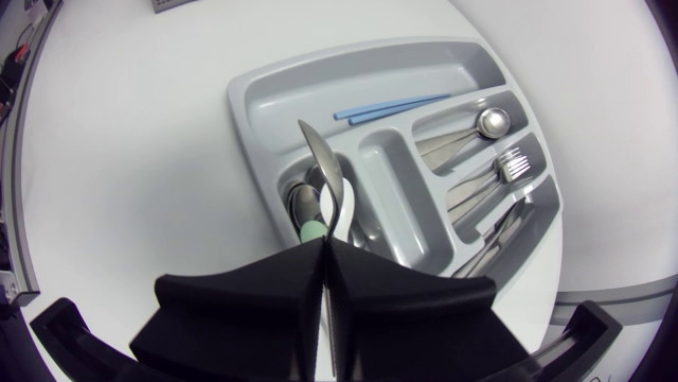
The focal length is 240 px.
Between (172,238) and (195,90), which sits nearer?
(172,238)

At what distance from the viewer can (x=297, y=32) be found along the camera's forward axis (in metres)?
0.25

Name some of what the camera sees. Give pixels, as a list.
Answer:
- knife (316, 159)

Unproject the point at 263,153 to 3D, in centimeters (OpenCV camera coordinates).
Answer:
(-4.8, -1.9, 17.0)

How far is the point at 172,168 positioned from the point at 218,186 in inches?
1.92

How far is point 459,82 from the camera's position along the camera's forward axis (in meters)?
0.30

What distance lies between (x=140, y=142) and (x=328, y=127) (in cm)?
18.6

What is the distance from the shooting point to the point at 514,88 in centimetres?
25.6

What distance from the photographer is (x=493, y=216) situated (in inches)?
8.71

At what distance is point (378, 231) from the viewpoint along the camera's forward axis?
0.579ft

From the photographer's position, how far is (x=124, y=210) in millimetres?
158

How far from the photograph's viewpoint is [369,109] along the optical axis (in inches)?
9.26

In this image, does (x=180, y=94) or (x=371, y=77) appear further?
(x=371, y=77)

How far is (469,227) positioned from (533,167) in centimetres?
17.0

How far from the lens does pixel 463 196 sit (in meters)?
0.24

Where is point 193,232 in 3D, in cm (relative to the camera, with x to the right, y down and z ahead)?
(-11.1, 4.4, 17.2)

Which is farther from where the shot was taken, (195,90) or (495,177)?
(495,177)

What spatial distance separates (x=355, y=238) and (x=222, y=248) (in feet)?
0.35
